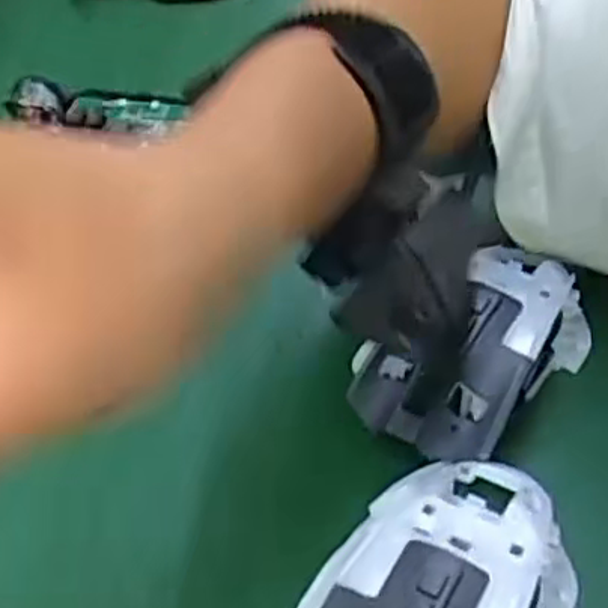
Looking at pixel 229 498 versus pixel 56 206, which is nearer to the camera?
pixel 56 206

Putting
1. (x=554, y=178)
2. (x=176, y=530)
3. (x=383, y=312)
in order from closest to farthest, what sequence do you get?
(x=383, y=312)
(x=176, y=530)
(x=554, y=178)

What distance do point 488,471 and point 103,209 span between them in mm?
187

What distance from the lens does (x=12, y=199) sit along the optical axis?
158 millimetres

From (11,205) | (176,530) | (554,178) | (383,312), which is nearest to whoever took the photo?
(11,205)

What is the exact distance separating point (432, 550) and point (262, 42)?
0.488 ft

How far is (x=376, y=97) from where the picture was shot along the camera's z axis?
0.260m

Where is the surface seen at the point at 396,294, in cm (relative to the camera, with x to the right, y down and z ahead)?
(2.6, -0.2, 26.2)

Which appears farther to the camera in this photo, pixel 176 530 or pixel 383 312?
pixel 176 530

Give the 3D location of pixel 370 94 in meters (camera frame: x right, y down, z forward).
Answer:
(0.018, -0.056, 0.257)

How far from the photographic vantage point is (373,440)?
1.035ft

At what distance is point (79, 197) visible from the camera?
0.167m

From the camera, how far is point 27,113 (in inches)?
18.40

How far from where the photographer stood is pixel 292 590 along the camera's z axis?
310 mm

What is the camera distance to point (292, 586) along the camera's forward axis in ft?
1.019

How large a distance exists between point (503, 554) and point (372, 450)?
0.063m

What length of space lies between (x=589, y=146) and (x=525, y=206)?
0.105 ft

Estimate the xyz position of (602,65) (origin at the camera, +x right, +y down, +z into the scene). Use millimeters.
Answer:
(96, -76, 306)

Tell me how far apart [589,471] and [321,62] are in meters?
0.181

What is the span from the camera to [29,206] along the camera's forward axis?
0.526ft

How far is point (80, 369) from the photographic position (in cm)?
16.2

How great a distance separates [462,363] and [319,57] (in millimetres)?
120
